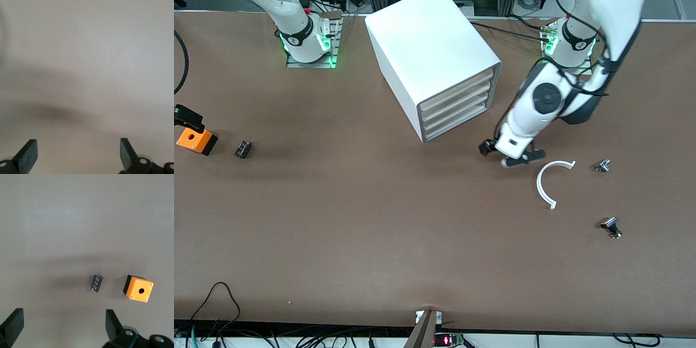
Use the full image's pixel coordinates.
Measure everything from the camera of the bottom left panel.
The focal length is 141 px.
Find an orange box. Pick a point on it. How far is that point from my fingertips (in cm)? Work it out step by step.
Where the fingertips would meet: pixel (65, 312), depth ~ 16.4 cm
Orange box: pixel (138, 289), depth ~ 51.2 cm
Forward = object depth - fingertip depth = 51.2 - 16.4 = 34.8 cm
Right of the fingertips ~ 24.2 cm
Down from the fingertips ~ 4.1 cm
Total distance = sqrt(forward**2 + right**2 + down**2) = sqrt(34.8**2 + 24.2**2 + 4.1**2) = 42.6 cm
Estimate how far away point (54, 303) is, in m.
0.567
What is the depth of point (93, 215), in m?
0.510
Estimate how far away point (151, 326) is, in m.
0.620
